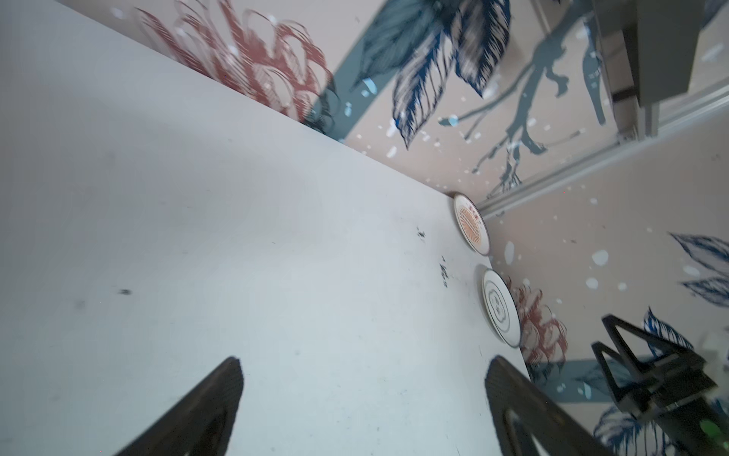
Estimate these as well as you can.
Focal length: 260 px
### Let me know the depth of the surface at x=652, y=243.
559 mm

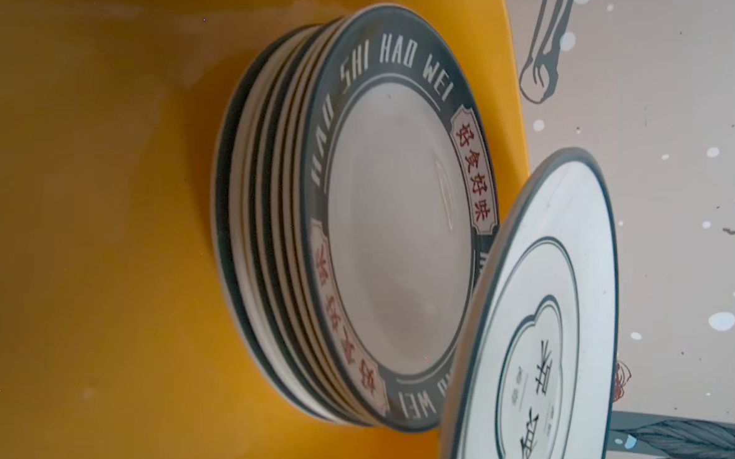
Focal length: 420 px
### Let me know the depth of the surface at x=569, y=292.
161 mm

